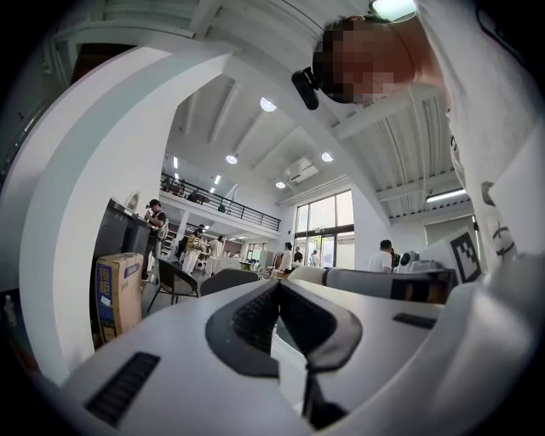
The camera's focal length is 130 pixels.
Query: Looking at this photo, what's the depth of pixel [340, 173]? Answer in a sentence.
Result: It's 4.78 meters away.
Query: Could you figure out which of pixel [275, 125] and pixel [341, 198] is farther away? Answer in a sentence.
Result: The farther one is pixel [341, 198].
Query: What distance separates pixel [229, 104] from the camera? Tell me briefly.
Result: Maybe 3.32 meters.
